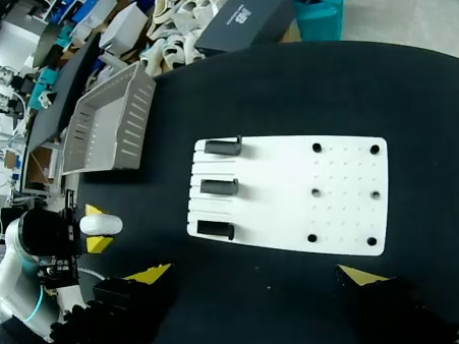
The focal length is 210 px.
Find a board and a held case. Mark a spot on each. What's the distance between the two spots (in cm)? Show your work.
Board: pixel (342, 193), depth ≈ 26.5 cm
Held case: pixel (100, 225), depth ≈ 19.1 cm
Difference in the image plane ≈ 28.8 cm
Depth difference = 26.5 - 19.1 = 7.4 cm
Distance = √(difference in the image plane² + depth difference²) = √(28.8² + 7.4²) = 29.7 cm
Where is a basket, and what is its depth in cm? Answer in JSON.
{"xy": [113, 117], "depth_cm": 48.0}
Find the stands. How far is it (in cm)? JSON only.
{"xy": [219, 187], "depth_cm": 29.7}
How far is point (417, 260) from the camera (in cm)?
22.4
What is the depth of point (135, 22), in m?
1.059
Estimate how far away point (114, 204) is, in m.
0.433
